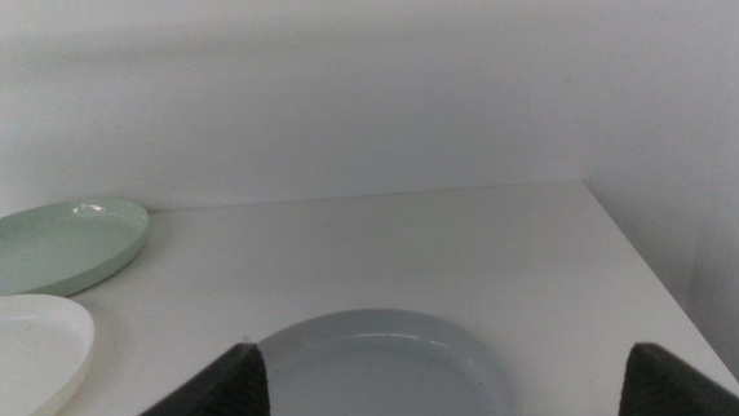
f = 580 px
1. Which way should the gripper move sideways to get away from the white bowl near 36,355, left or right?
right
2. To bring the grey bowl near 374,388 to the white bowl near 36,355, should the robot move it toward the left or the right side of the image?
left
